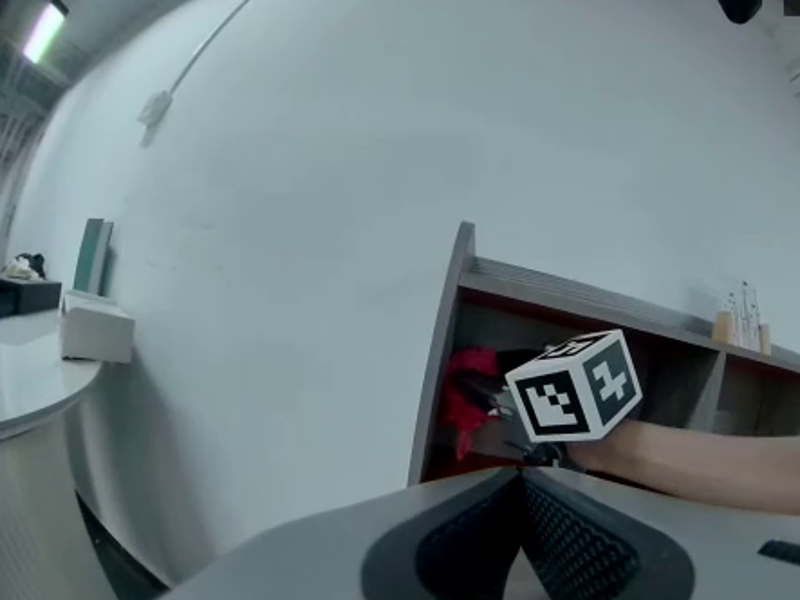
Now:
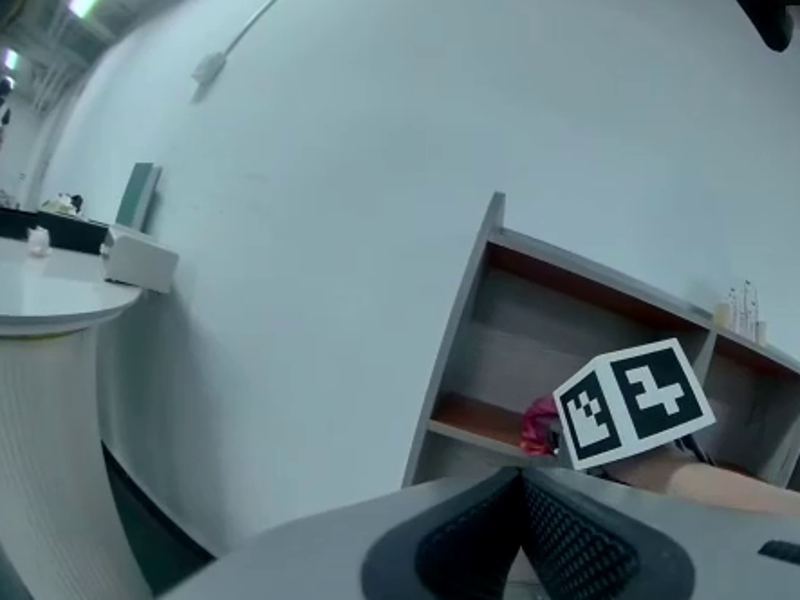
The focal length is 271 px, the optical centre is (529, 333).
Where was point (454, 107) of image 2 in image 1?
[409, 126]
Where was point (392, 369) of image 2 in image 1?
[372, 425]
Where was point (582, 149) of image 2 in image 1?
[553, 158]
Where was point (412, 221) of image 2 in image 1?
[374, 259]
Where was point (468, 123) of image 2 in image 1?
[426, 142]
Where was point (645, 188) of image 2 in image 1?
[626, 195]
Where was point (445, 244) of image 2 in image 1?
[412, 282]
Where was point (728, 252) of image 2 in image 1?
[718, 253]
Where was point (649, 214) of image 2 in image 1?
[632, 222]
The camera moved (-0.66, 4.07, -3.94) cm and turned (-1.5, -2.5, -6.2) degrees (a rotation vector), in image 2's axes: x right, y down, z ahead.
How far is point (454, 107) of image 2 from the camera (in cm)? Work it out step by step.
In image 1: (409, 126)
Lens distortion: too large to triangulate
Depth ≈ 39.9 cm
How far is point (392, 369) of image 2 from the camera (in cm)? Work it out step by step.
In image 1: (372, 425)
Lens distortion: too large to triangulate
Depth ≈ 39.3 cm
